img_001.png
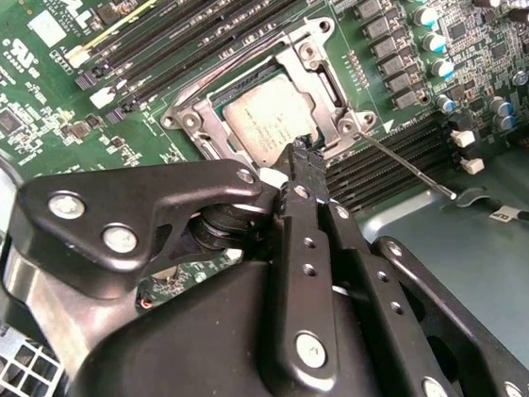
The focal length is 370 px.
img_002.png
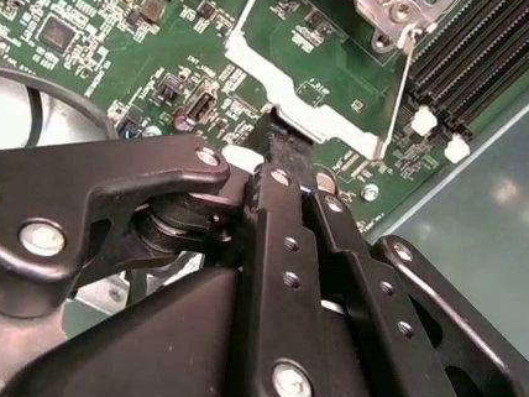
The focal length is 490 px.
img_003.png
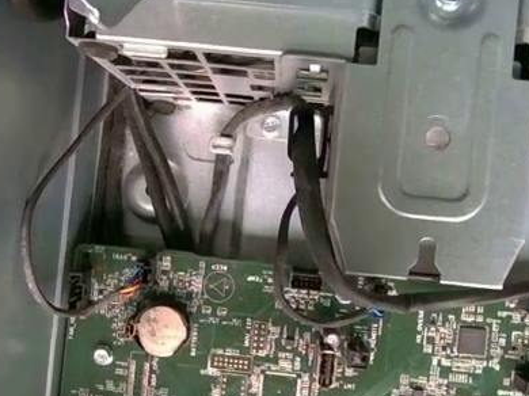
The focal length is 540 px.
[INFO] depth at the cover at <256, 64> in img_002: 190mm.
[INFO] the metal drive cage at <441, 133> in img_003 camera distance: 132mm.
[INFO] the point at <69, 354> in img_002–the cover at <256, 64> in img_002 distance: 150mm.
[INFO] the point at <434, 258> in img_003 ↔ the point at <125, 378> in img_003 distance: 142mm.
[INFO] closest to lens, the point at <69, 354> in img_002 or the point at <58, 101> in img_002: The point at <69, 354> in img_002.
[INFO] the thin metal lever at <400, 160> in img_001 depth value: 215mm.
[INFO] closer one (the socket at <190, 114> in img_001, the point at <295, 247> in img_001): The point at <295, 247> in img_001.
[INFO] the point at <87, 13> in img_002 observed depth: 174mm.
